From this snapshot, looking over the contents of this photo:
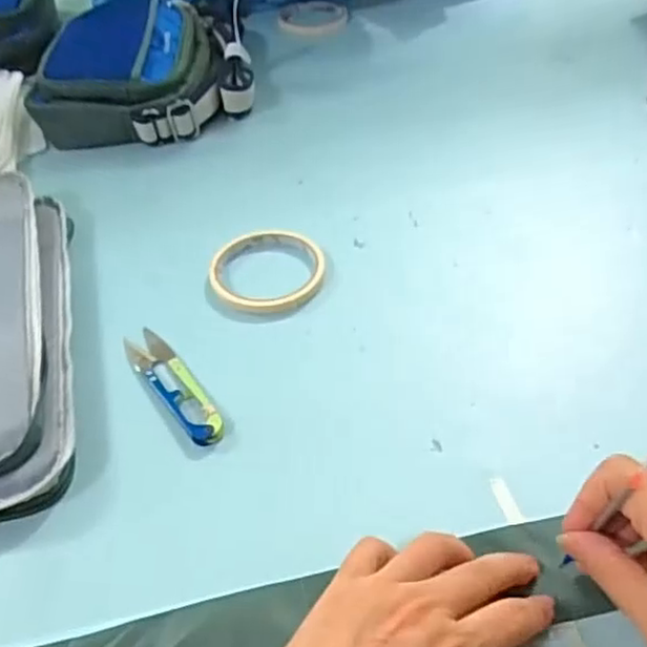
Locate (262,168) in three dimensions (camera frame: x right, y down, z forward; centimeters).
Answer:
(-5.7, -14.4, 65.9)

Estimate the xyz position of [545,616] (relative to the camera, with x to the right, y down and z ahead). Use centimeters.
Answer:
(10.9, 14.4, 34.1)

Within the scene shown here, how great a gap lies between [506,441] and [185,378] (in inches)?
8.49

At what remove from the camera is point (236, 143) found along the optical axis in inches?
27.21

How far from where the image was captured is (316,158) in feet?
2.179

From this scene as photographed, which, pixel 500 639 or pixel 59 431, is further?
pixel 59 431

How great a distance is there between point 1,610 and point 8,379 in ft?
0.457

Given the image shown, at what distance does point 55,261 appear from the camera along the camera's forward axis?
54.7cm

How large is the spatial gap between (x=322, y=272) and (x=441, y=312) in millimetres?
99

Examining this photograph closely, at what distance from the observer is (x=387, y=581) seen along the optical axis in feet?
1.053

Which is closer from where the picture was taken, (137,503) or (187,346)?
(137,503)

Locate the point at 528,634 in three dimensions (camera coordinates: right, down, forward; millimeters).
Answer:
(95, 144, 321)

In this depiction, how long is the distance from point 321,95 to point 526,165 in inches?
9.18

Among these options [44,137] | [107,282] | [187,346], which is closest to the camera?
[187,346]

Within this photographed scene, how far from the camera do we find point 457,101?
719 mm

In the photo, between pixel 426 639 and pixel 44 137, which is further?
pixel 44 137

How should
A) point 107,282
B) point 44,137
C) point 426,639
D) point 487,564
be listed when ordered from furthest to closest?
point 44,137 → point 107,282 → point 487,564 → point 426,639

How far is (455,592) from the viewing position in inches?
12.59

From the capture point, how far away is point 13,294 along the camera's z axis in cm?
50.2

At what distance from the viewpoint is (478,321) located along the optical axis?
1.654 ft

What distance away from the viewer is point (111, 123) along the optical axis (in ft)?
2.240

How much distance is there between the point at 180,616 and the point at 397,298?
0.871 ft

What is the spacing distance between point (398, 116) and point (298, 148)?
4.34 inches
